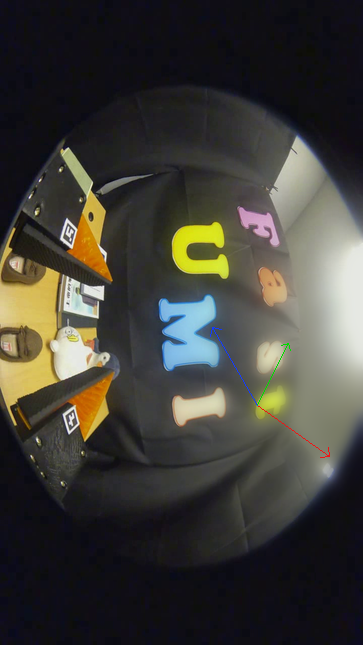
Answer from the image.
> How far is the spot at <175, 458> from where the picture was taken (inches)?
26.5
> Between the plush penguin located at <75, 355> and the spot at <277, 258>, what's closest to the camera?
plush penguin located at <75, 355>
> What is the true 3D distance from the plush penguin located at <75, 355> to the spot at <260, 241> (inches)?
46.8
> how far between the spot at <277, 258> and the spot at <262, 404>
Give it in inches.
35.7
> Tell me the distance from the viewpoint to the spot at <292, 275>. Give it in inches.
30.8
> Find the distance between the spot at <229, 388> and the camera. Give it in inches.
30.4
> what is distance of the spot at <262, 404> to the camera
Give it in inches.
30.3
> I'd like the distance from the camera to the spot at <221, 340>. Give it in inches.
30.7
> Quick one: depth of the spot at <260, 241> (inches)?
30.8
